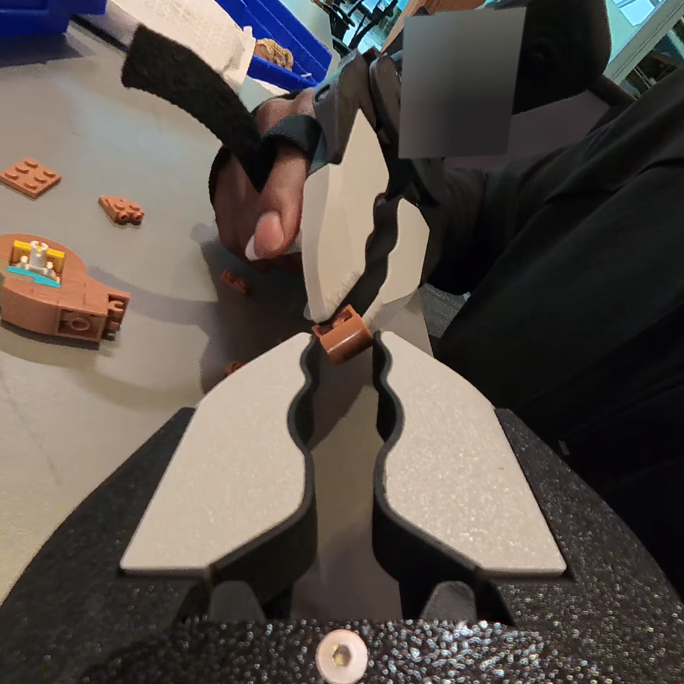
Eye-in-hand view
[INFO] estimated depth of the small brown brick at (343, 347): 5 inches
[INFO] the small brown brick at (343, 347)–the surface at (393, 477) distance: 3 inches
[INFO] farther from lens, the surface at (489, 389) or the part-built brown brick model at (49, 289): the surface at (489, 389)
[INFO] farthest of the surface at (218, 215) and the surface at (95, 385): the surface at (218, 215)
[INFO] the surface at (510, 521) or the surface at (182, 382) farther away: the surface at (182, 382)
[INFO] straight-line distance the part-built brown brick model at (49, 289) to the surface at (489, 389): 10 inches
[INFO] depth to the surface at (542, 289): 11 inches
[INFO] camera range to the surface at (393, 477): 3 inches
